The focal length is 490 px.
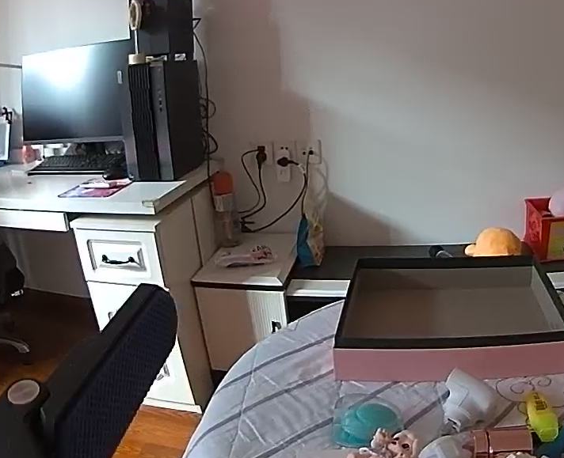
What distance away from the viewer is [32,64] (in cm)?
167.4

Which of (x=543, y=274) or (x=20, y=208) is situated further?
(x=20, y=208)

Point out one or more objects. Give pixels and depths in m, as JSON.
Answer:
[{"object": "yellow highlighter", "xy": [539, 413], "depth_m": 0.395}]

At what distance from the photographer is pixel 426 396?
49.8 centimetres

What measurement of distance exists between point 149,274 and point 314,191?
0.660 meters

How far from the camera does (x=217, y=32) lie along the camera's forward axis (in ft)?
5.338

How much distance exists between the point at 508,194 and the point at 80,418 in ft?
5.612

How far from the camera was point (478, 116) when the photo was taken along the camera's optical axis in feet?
4.973

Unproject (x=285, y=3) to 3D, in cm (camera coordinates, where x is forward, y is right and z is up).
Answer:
(154.5, -0.7, 76.4)

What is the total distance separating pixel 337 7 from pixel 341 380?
1.333m

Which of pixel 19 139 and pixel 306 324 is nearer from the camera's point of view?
pixel 306 324

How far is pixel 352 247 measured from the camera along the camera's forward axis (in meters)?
1.729

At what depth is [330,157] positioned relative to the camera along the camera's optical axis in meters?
1.672

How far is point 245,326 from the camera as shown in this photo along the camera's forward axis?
151.9 centimetres

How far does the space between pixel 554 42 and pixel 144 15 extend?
1368 millimetres

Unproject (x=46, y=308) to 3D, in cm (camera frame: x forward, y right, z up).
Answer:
(219.3, -116.7, -42.6)

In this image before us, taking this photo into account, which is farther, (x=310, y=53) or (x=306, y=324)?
(x=310, y=53)

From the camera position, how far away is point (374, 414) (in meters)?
0.449
